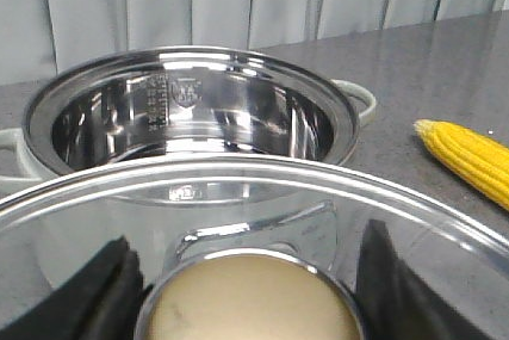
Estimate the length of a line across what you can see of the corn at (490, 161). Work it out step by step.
Physical size ≈ 4.9 cm
Edges: (476, 187), (500, 144)
Size in pixels = √((500 − 476)² + (187 − 144)²) = 49 px
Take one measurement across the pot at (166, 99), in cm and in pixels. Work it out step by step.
Physical size ≈ 26.9 cm
Edges: (22, 125), (371, 95)
Size in pixels = √((371 − 22)² + (125 − 95)²) = 350 px
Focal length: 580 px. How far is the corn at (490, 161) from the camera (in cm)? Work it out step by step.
Depth = focal length × physical size ÷ size in pixels = 580 × 4.9 ÷ 49 = 58.0 cm
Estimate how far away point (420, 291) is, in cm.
9.4
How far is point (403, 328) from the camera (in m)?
0.093
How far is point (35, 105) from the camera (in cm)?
41.6
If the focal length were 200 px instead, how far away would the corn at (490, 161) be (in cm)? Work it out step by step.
Depth = focal length × physical size ÷ size in pixels = 200 × 4.9 ÷ 49 = 20.0 cm
